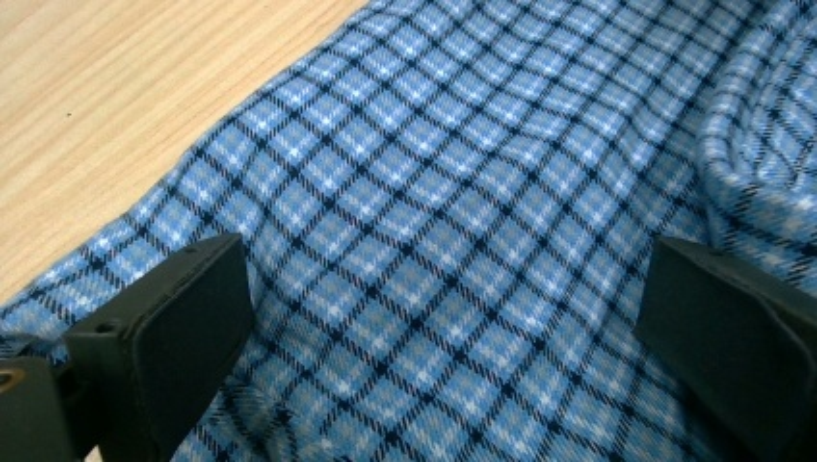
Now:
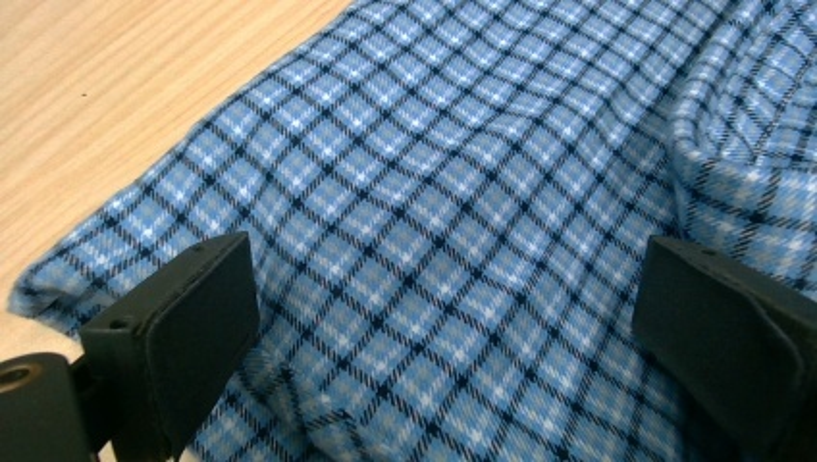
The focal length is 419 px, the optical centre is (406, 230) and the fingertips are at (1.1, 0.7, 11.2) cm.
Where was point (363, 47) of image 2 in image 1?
[365, 63]
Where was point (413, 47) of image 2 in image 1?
[419, 61]
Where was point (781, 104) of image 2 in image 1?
out of view
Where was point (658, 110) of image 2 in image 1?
[684, 126]
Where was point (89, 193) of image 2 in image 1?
[71, 222]
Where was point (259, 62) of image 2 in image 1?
[254, 77]
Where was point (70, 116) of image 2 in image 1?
[53, 138]
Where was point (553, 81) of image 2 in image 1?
[570, 97]
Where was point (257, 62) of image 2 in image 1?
[252, 77]
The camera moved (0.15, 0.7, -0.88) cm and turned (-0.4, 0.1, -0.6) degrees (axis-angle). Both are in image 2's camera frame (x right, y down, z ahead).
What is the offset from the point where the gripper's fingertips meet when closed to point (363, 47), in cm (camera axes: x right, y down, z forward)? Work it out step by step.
Match in image 1: (365, 63)
Lens distortion: small, but the parallax is too slight for a reliable depth
Depth ≈ 11.9 cm
Right of the camera = (x - centre x) · depth / focal length = (363 - 406) · 11.9 / 419 = -1.2 cm
Down from the camera = (y - centre y) · depth / focal length = (47 - 230) · 11.9 / 419 = -5.2 cm
Offset = (right, down, depth) - fingertips = (-1.2, -5.2, 11.9) - (1.1, 0.7, 11.2) = (-2.3, -5.9, 0.7) cm
Would closing now pinch that exact spot? no
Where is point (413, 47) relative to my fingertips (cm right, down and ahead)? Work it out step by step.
Match in image 1: (419, 61)
Lens distortion: small
Corrected for the turn = (419, 61) rotated by (0.4, -0.1, 0.6) degrees = (420, 58)
Disparity in y = 58 - 47 = 11 px
Pixels from centre = 58 - 230 = -172 px
Depth = (focal length · move down - pixels from centre · move ahead) / disparity = (419 · 0.7 - (-172) · (-0.88)) / 11 = (293.3 - 151.36) / 11 = 141.94 / 11 = 12.9 cm
Right of the camera = (x - centre x) · depth / focal length = (413 - 406) · 12.9 / 419 = 0.2 cm
Down from the camera = (y - centre y) · depth / focal length = (47 - 230) · 12.9 / 419 = -5.6 cm
Offset = (right, down, depth) - fingertips = (0.2, -5.6, 12.9) - (1.1, 0.7, 11.2) = (-0.9, -6.3, 1.7) cm
Would closing now pinch that exact spot? no
